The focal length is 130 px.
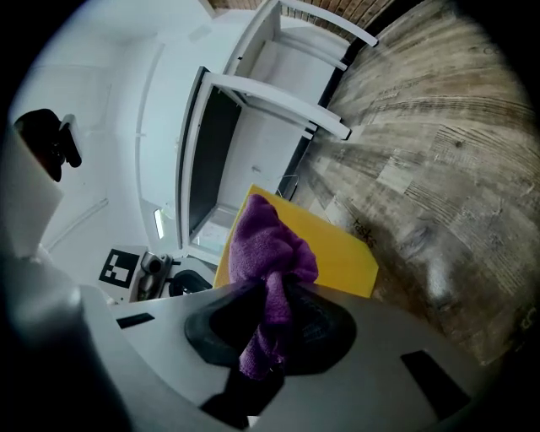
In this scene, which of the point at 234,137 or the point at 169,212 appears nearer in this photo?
the point at 234,137

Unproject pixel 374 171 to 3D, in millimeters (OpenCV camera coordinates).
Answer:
(295, -135, 305)

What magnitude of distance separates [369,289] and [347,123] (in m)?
0.751

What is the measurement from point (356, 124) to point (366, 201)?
42.2 cm

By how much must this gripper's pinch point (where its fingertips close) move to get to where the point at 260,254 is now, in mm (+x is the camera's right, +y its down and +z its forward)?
(-4, -21, 1)

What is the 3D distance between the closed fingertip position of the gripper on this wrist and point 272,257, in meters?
0.019

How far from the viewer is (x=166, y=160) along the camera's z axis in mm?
1212

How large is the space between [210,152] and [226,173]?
513 millimetres

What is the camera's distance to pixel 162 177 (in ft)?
4.363

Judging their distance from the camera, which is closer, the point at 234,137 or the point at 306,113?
the point at 306,113

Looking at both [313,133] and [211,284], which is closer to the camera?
[211,284]

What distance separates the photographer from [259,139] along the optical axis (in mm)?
1138

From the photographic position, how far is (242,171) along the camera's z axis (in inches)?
51.94

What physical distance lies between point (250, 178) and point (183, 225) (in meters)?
0.837

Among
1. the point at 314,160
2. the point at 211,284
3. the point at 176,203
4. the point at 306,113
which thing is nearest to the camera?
the point at 211,284

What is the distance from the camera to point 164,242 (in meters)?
2.448

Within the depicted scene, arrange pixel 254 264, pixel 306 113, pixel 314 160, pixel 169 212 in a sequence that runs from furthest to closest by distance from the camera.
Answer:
pixel 169 212 → pixel 314 160 → pixel 306 113 → pixel 254 264

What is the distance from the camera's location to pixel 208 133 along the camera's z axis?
670 millimetres

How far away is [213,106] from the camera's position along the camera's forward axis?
21.70 inches

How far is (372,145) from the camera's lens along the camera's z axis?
0.330 metres

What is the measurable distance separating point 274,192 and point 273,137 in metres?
0.588

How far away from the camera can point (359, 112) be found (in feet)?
1.419

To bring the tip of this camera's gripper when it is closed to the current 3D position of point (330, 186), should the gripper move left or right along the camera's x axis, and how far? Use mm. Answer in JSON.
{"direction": "right", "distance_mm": 260}

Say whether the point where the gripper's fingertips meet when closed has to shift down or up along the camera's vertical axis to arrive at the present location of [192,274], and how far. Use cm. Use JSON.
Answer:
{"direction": "down", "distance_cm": 3.0}

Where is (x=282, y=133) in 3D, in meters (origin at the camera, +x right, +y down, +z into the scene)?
(0.086, -0.812, 1.104)

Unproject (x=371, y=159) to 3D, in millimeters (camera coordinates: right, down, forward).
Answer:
(311, -186, 324)

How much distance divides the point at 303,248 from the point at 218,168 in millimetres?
1239
